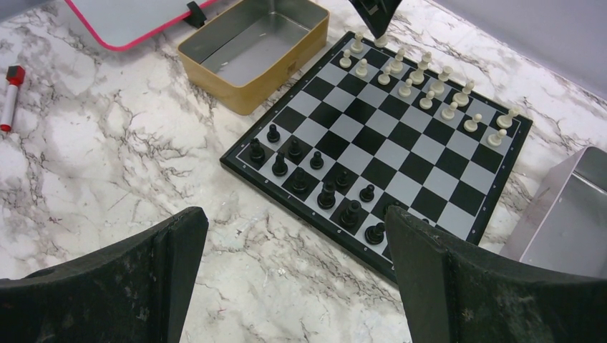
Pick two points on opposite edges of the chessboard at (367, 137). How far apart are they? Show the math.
True size ≈ 28.1 cm
Opposite edges: (292, 87), (489, 219)
Apparent size = √((489 - 292)² + (219 - 87)²) = 237 px
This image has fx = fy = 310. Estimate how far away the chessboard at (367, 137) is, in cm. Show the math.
Distance = focal length × true size / apparent size = 310 × 28.1 / 237 = 36.8 cm
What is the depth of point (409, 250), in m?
0.114
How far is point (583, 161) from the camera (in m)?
0.363
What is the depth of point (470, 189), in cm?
34.8
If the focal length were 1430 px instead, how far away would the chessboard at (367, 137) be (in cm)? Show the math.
Distance = focal length × true size / apparent size = 1430 × 28.1 / 237 = 169.5 cm
